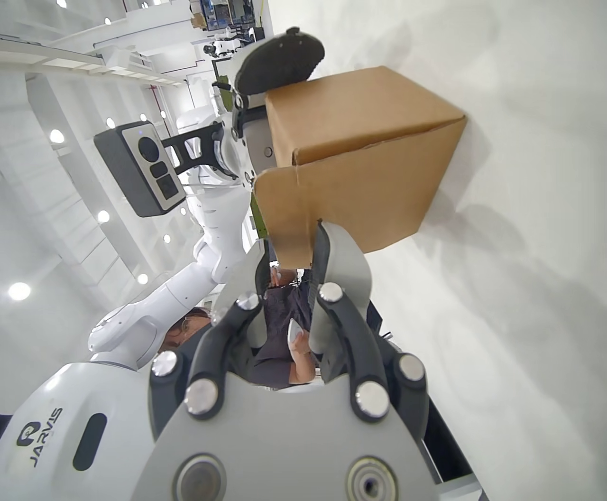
[request] whether the point at 134,262 is farther from the viewer than the point at 480,27
True or false?
[reply] True.
[request] whether the point at 320,174 is farther from the viewer than the point at 44,223
True or false?
[reply] False.
[request] whether the point at 370,88 is farther from the viewer than the point at 333,282
True or false?
[reply] True.
[request] Depth estimate for the point at 64,432, please.
[reply] 250 millimetres.
